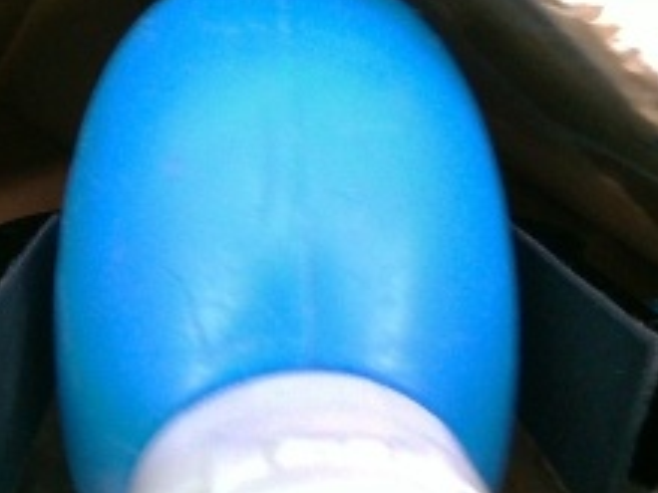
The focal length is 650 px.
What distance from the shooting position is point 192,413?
0.064m

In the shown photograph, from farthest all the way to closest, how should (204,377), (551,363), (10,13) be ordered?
(10,13)
(551,363)
(204,377)

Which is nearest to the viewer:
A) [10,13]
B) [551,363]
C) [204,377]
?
[204,377]

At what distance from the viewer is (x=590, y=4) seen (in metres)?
0.069

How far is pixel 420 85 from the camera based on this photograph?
3.18 inches

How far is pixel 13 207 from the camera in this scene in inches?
6.38

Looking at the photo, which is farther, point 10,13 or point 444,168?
point 10,13

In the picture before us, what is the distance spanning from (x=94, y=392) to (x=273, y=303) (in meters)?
0.022

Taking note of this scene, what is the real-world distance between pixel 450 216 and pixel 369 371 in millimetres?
21

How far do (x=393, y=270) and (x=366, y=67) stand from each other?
0.081 ft

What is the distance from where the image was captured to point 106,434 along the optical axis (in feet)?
0.221

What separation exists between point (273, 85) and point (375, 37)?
0.016 metres

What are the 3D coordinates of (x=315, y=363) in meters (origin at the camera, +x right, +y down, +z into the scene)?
(-0.002, 0.012, 0.067)

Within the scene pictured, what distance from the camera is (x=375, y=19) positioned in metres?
0.084

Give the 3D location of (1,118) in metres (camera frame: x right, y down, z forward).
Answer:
(-0.105, -0.042, 0.195)

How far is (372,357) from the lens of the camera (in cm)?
6.9

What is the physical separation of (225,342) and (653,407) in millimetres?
49

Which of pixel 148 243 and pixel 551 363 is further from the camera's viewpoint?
pixel 551 363

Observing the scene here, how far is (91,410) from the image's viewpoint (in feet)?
0.224

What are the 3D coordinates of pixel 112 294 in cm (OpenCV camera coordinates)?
(-2.4, 0.5, 6.9)

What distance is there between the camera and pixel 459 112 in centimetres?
8.3

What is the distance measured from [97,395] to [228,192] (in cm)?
2.7

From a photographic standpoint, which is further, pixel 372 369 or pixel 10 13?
pixel 10 13
